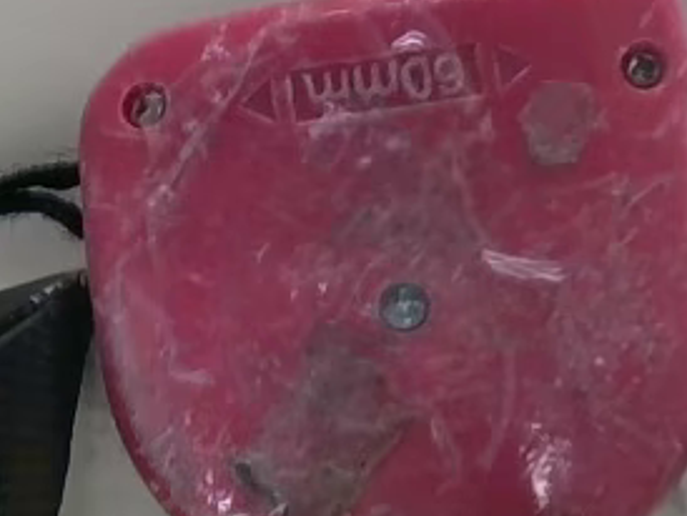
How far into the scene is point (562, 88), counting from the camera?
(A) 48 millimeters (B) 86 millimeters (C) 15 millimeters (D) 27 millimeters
(B)
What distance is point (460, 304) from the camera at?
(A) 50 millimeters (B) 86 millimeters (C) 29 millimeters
(B)
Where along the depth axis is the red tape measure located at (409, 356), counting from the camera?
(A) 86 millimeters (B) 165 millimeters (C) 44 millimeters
(A)
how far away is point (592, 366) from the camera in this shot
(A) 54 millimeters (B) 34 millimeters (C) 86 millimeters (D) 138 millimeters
(C)
